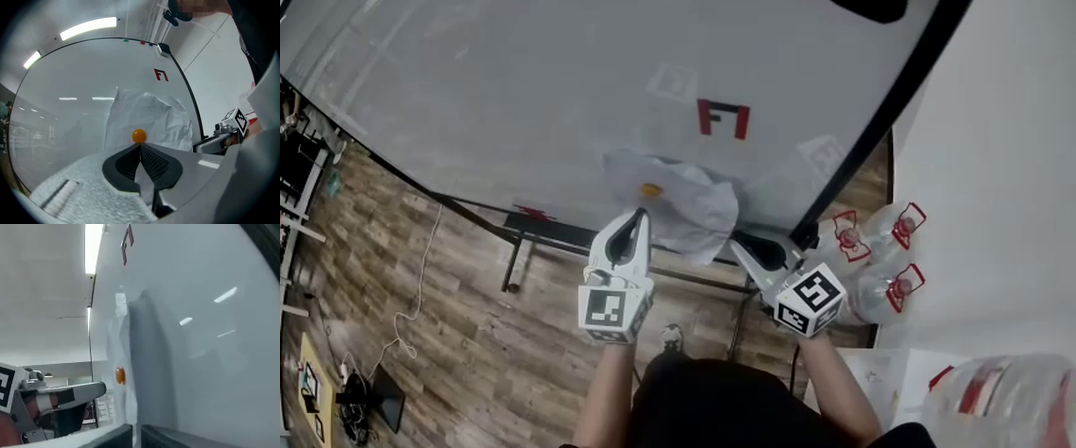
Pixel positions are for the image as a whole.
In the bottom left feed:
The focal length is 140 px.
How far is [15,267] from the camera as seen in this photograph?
8.028 feet

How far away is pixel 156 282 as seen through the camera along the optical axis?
13.1 centimetres

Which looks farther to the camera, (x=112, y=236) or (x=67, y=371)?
(x=67, y=371)

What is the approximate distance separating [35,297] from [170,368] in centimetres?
451.1

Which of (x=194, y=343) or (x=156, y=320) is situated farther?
(x=156, y=320)

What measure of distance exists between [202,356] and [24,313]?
200.54 inches

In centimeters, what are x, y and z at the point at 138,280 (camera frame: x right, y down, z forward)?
(-0.2, -6.8, 17.1)

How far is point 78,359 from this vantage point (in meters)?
4.543

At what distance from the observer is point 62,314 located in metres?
4.227

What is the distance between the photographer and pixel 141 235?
0.536 feet

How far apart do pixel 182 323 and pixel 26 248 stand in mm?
3538

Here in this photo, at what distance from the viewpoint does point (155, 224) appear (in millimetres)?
131

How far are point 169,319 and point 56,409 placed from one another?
0.679ft

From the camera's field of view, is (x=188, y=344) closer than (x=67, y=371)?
Yes

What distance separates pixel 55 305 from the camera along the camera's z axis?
3.844 m

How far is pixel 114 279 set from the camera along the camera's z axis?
0.291 m

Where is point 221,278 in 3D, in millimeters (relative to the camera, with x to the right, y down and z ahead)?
(42, -31, 67)
